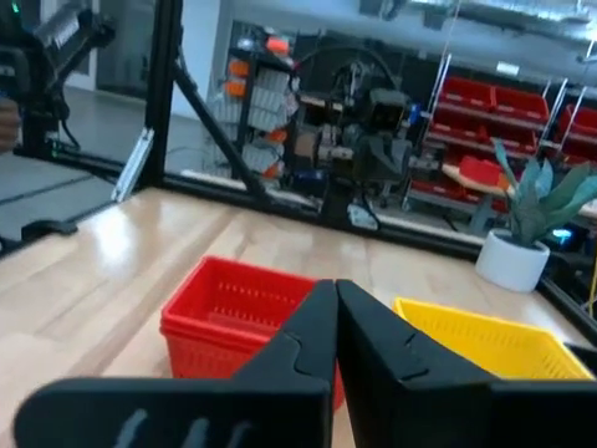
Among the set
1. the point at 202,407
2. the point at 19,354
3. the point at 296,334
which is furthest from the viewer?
the point at 19,354

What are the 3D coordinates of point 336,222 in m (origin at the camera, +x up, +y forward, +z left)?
(0.003, 0.757, -0.070)

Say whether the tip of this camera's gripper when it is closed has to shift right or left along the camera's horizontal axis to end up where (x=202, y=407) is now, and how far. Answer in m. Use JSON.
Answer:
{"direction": "left", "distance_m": 0.018}

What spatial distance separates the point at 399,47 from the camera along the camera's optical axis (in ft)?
12.350

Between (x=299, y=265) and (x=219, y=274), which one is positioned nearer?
(x=219, y=274)

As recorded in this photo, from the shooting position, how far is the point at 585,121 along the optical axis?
3393 millimetres

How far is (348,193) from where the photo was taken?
746 mm

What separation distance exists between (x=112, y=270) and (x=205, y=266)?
0.150m

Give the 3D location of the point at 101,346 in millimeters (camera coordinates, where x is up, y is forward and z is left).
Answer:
(-101, 334, 163)

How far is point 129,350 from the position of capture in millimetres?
337

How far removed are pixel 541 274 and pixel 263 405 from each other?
2.509 ft

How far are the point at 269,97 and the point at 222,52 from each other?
5.697 ft

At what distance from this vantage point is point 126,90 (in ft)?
11.372

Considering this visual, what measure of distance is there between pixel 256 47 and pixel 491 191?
64.75 inches

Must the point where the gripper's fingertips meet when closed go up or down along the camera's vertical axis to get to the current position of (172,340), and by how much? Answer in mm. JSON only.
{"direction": "down", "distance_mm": 63}

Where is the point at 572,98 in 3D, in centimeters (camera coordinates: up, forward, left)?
(112.8, 367.2, -247.2)

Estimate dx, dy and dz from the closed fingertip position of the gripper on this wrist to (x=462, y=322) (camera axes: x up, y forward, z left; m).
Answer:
(-0.072, 0.268, -0.141)

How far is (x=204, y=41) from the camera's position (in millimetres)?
4012

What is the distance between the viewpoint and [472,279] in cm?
66.7

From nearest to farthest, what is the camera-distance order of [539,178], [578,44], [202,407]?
[202,407] < [539,178] < [578,44]

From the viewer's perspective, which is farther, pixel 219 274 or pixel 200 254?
pixel 200 254

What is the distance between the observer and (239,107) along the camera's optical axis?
2623mm

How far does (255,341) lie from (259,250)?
0.321 m

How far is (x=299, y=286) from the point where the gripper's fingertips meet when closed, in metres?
0.274

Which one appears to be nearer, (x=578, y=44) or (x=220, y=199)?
(x=220, y=199)

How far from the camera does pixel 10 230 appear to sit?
493 mm

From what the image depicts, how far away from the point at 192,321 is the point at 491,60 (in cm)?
436.5
